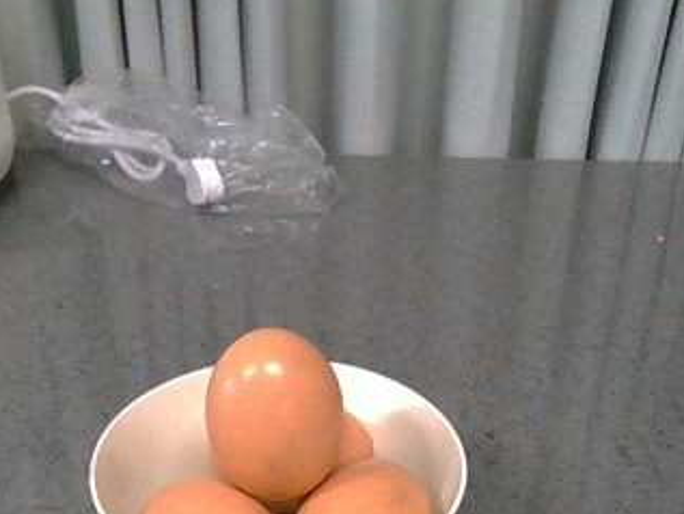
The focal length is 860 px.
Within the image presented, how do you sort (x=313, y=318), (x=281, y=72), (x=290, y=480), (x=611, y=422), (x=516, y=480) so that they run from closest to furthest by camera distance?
(x=290, y=480), (x=516, y=480), (x=611, y=422), (x=313, y=318), (x=281, y=72)

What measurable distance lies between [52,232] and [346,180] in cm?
23.0

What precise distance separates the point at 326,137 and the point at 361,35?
0.09 m

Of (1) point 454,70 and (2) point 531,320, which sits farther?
(1) point 454,70

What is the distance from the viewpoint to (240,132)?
2.009 feet

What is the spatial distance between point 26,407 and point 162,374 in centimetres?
6.5

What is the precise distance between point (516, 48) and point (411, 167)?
13.0 centimetres

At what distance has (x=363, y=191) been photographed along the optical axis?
66.1 cm

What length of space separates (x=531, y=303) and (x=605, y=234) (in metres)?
0.13

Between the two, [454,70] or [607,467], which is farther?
[454,70]

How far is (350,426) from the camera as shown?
0.30 meters

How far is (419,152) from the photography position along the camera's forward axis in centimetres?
78.4

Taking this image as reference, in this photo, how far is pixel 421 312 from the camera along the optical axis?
47.6 cm

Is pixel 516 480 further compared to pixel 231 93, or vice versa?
pixel 231 93

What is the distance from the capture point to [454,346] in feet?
1.44

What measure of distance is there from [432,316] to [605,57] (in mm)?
369

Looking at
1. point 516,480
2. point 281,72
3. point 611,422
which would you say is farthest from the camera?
point 281,72

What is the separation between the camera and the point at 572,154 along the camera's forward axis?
29.92 inches

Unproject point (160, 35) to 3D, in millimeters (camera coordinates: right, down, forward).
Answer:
(-145, -175, 708)

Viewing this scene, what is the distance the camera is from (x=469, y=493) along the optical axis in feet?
1.08

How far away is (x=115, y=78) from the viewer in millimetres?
705

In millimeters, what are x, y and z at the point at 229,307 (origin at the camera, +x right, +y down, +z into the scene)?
(-63, 29, 476)

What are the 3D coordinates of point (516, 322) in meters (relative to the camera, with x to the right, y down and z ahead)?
(0.094, 0.036, 0.467)
